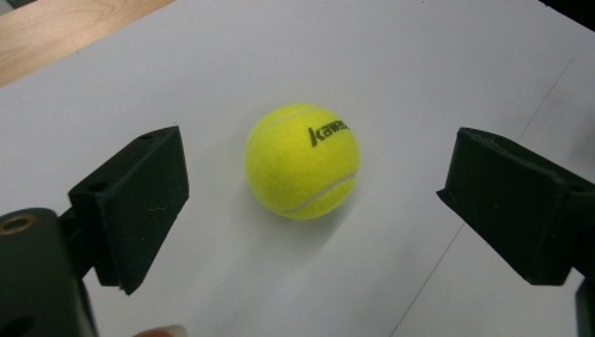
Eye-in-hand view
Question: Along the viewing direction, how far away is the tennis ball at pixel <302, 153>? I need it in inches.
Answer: Close to 5.8 in.

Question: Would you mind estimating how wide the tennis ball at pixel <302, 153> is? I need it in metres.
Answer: I'd estimate 0.060 m.

